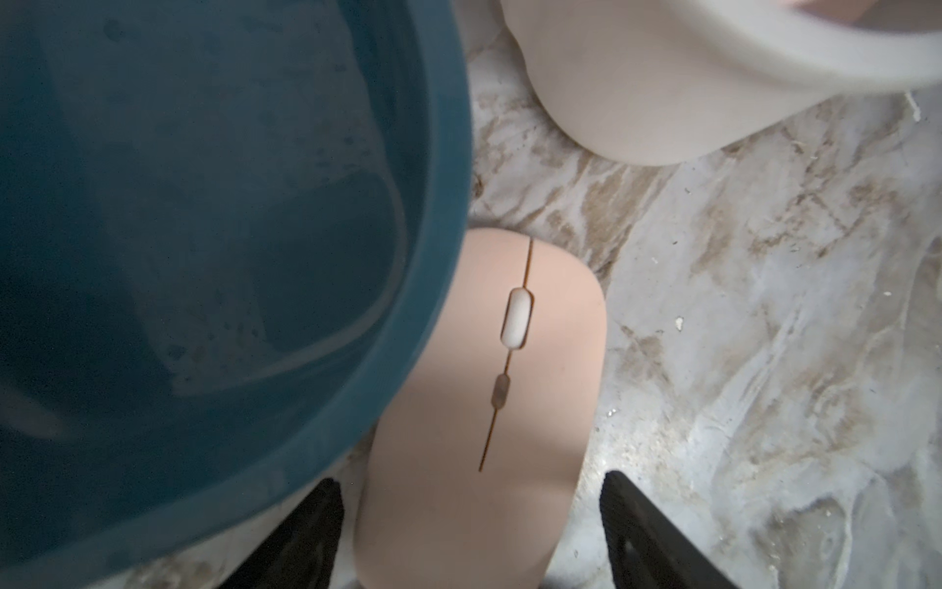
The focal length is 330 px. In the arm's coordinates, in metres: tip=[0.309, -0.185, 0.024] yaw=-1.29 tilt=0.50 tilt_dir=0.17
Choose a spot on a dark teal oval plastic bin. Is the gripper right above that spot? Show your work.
Dark teal oval plastic bin: at (237, 146)
Going straight down, the gripper lands at: (465, 493)
Gap right in the picture ≈ -0.069 m
Gap up in the picture ≈ 0.097 m
Picture right, in the arm's axes = (cos(yaw), sin(yaw)) = (cos(-1.29), sin(-1.29)) = (0.277, -0.961)
Picture up, in the arm's axes = (-sin(yaw), cos(yaw)) = (0.961, 0.277)
Move = gap right * picture right + gap up * picture up = -0.069 * (0.277, -0.961) + 0.097 * (0.961, 0.277) = (0.074, 0.093) m
Goal = tip + move = (0.309, -0.185) + (0.074, 0.093) = (0.383, -0.092) m
Length of the move = sqrt(0.074^2 + 0.093^2) = 0.119 m
Lined up (within 0.02 m)? 0.119 >= 0.02, so no
